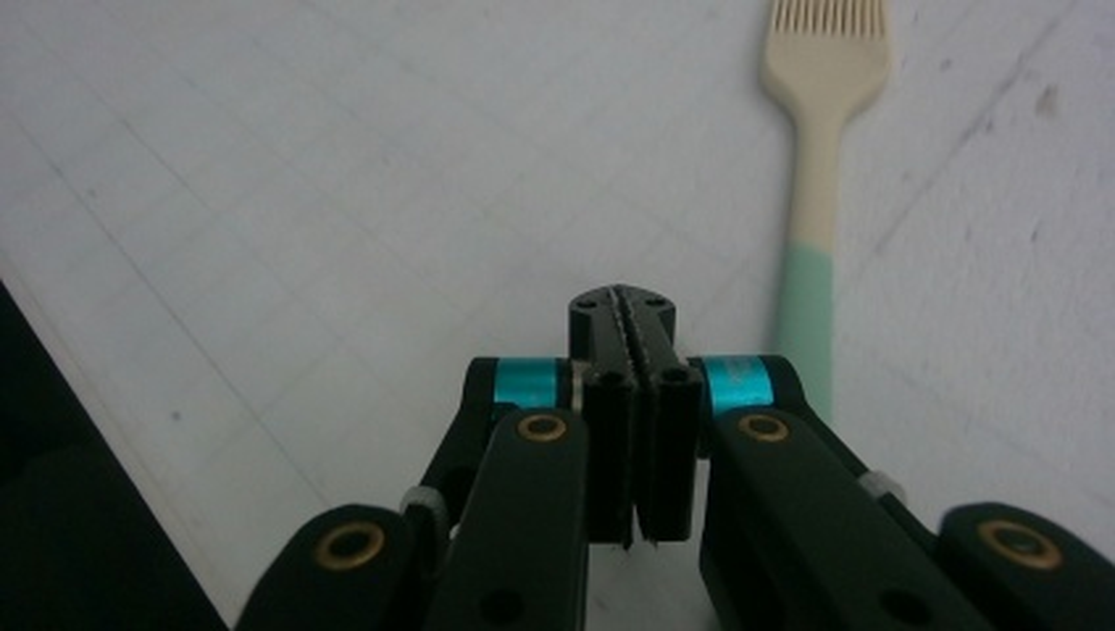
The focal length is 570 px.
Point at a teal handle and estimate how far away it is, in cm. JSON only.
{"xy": [803, 324], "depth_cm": 12.0}
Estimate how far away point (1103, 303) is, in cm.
11.6
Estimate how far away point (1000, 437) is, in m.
0.106
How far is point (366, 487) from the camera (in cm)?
11.5
